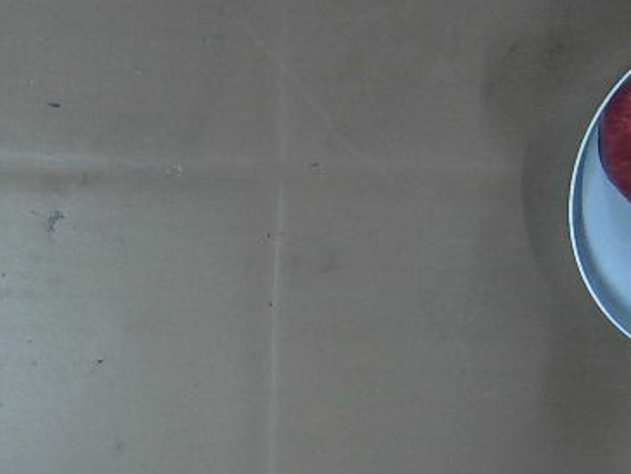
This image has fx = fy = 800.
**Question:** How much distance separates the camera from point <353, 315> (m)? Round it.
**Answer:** That's 0.45 m.

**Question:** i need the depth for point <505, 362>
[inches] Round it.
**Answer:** Its depth is about 18 in.

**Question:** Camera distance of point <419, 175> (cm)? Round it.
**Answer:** That's 44 cm.

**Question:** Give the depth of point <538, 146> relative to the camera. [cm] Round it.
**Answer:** Its depth is about 44 cm.

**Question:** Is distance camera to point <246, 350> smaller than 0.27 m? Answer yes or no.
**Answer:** no

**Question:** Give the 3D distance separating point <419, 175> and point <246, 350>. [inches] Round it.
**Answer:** Approximately 5 in.

